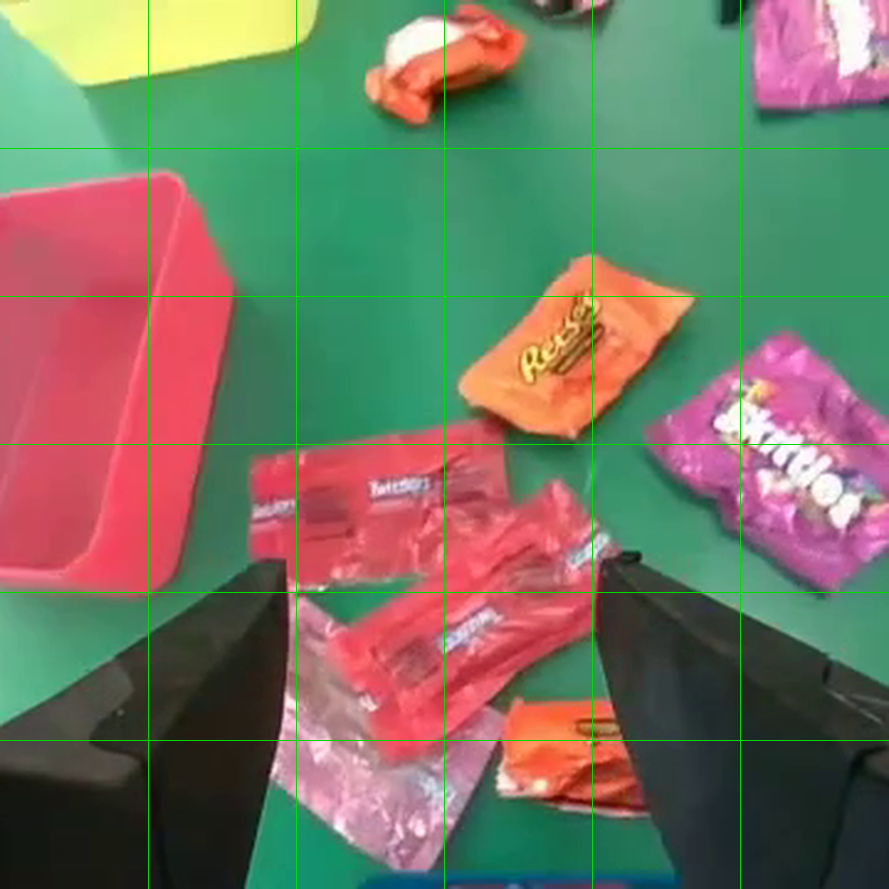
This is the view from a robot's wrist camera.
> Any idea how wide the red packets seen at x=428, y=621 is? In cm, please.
5.4 centimetres
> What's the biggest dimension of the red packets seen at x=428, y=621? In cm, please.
10.7 centimetres
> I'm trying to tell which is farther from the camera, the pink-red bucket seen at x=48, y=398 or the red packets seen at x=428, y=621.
The pink-red bucket
